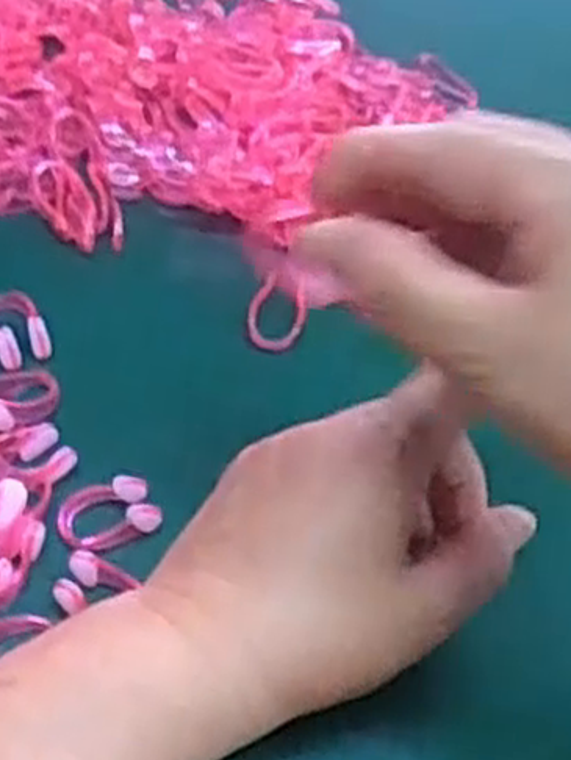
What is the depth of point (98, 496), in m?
0.429
